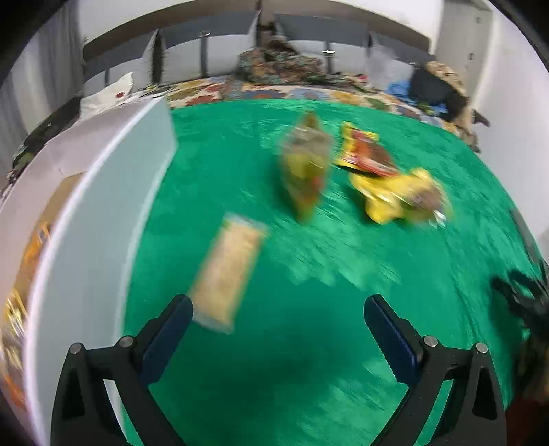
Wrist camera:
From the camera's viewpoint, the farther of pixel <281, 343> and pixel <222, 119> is pixel <222, 119>.
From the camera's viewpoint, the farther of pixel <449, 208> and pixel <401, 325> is pixel <449, 208>.
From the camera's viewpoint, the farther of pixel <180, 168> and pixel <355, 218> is pixel <180, 168>.
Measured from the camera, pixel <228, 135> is 328 millimeters away.
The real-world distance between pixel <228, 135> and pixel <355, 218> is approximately 251 millimeters.
